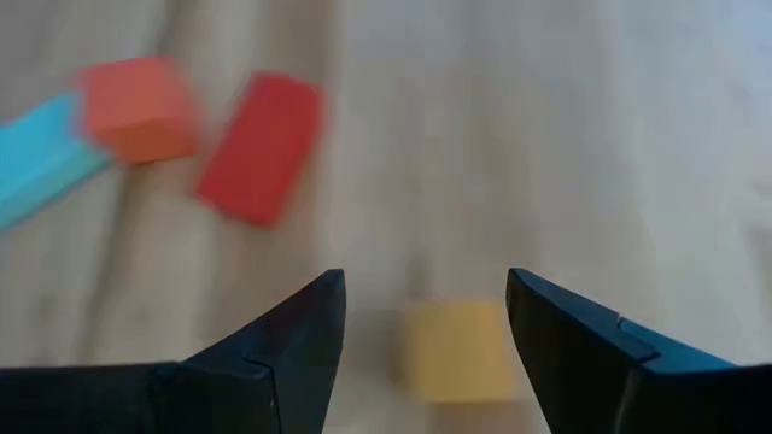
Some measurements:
- If the orange block at x=140, y=113 is struck on the side facing away from the small yellow block at x=460, y=369, which way does it get knocked from the camera's view, right or left?
- Right.
- If your gaze crosses the photo side to side and lands on the small yellow block at x=460, y=369 earlier than the red block at x=253, y=169, which edge is it heading toward, right or left?
- Left.
- Cropping away the lower part of the picture bit by bit, which of the orange block at x=140, y=113 or the small yellow block at x=460, y=369 is the last to remain?
- The orange block.
- Fill the blank with left or right so the sentence is incorrect for the camera view: 'The gripper is not to the ___ of the orange block at x=140, y=113.'
- Right.
